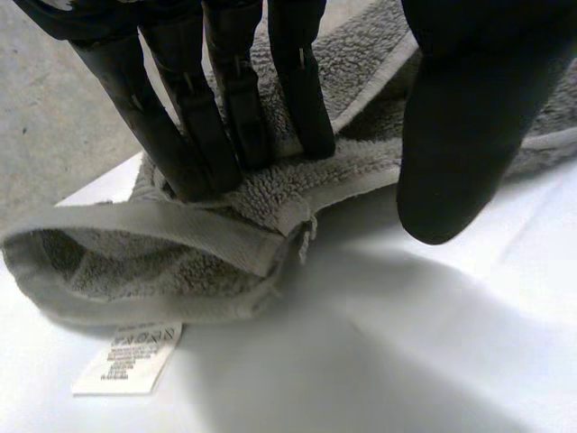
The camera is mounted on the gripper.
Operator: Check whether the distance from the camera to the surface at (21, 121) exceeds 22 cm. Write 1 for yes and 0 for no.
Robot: 1
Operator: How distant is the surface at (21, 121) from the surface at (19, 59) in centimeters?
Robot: 7.5
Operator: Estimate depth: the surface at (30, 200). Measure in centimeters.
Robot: 48.9
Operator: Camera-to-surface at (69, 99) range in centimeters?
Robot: 48.3
